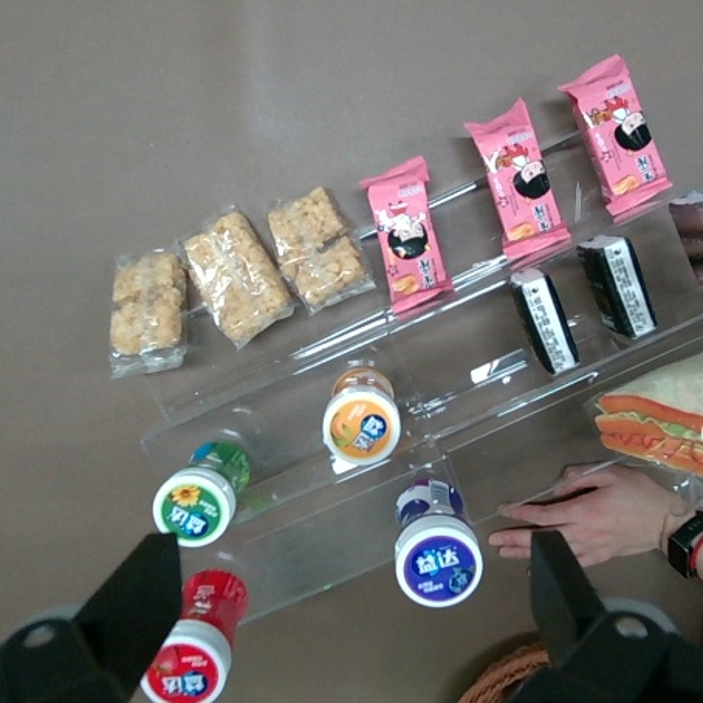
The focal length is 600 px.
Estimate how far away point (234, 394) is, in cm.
57.9
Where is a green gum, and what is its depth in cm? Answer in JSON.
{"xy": [195, 507], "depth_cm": 42.6}
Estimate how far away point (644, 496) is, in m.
0.500
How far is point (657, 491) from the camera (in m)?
0.503
